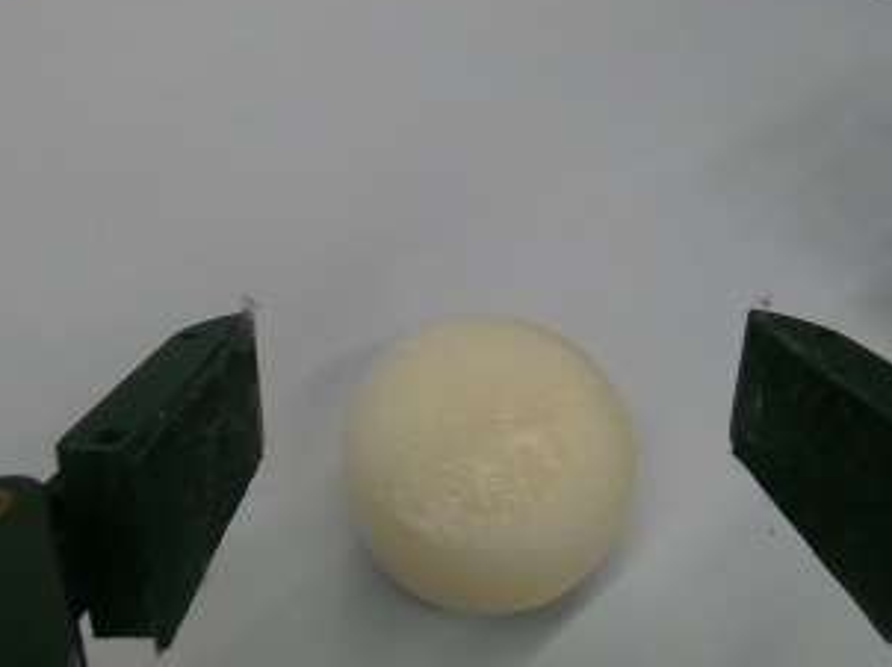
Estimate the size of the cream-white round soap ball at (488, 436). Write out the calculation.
Physical span ~ 6.6 cm
Edges: (488, 317), (488, 612)
Apparent span = 612 - 317 = 295 px
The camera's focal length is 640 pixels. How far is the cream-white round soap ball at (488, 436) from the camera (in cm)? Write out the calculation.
Distance = focal length * physical span / apparent span = 640 * 6.6 / 295 = 14.3 cm
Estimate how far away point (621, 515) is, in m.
0.137
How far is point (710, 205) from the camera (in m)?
0.237
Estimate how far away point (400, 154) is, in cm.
24.3
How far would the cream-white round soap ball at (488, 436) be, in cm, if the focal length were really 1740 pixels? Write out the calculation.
Distance = focal length * physical span / apparent span = 1740 * 6.6 / 295 = 38.9 cm
